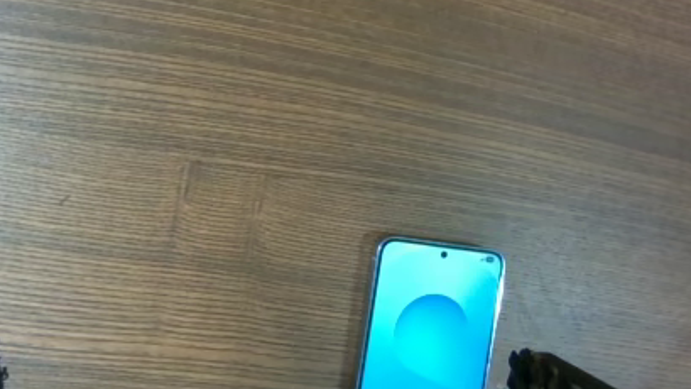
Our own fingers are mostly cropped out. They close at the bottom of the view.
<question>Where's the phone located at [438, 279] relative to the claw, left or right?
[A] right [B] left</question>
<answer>A</answer>
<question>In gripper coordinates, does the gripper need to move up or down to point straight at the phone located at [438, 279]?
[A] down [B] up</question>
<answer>A</answer>
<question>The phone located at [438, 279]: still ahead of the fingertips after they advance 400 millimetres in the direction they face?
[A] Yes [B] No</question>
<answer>B</answer>
